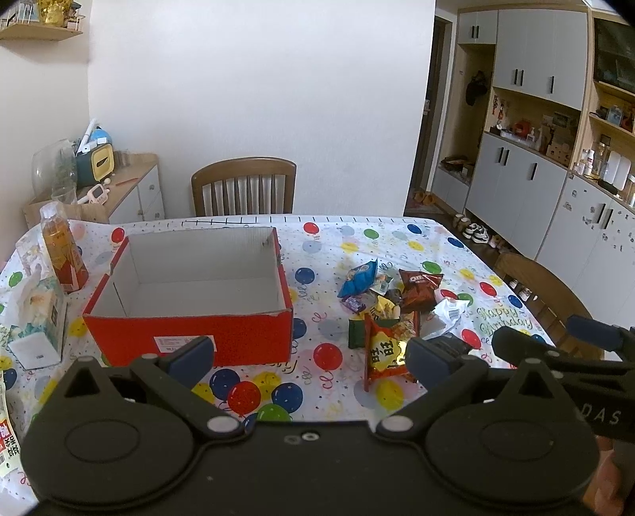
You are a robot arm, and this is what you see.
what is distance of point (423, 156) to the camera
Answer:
301.9 cm
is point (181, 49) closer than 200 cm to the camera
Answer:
yes
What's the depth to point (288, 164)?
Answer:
118.3 cm
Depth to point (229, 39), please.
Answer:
92.0 cm
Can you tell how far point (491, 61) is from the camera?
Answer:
203.9 cm
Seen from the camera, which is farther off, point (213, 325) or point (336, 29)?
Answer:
point (336, 29)
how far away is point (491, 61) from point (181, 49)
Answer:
291.5 cm
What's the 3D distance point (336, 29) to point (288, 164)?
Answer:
66.9 cm
